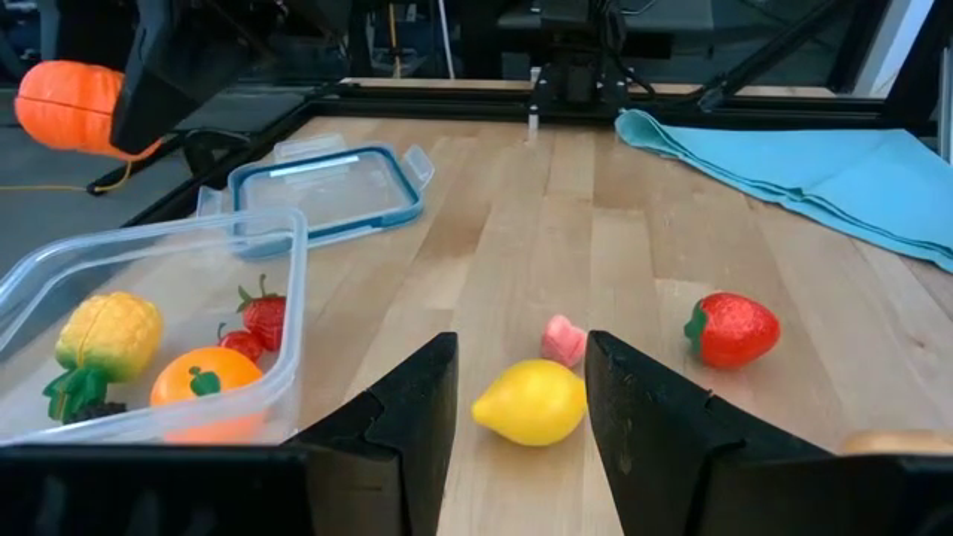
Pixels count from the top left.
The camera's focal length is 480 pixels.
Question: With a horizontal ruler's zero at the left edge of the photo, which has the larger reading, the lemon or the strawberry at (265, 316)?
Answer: The lemon.

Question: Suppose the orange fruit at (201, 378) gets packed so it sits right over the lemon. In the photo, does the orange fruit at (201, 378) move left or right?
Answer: Right.

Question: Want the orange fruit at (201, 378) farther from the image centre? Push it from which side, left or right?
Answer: Right.

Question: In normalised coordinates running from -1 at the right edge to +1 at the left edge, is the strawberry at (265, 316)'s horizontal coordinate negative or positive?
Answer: Positive.

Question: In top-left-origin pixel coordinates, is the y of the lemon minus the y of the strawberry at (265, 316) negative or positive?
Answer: Positive.

